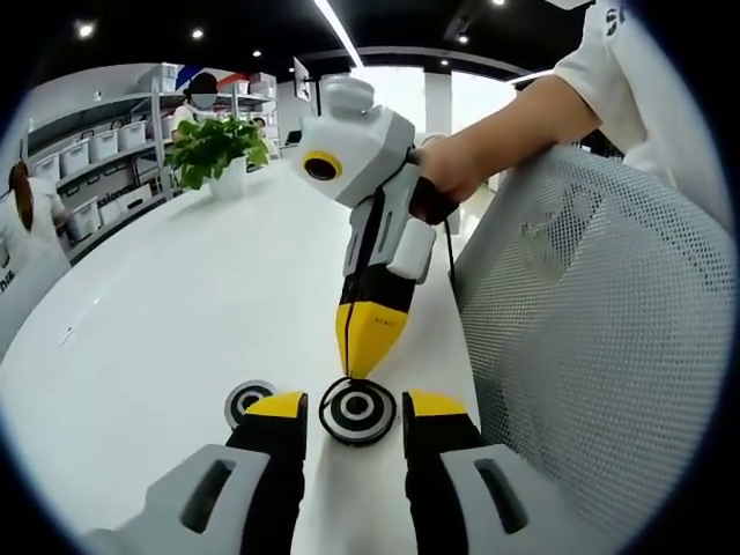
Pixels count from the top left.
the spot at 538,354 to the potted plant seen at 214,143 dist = 84.5 cm
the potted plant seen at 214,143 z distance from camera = 54.6 cm
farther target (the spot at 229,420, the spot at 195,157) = the spot at 195,157
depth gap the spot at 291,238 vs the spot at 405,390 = 21.1 cm
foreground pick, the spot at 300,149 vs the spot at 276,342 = the spot at 300,149
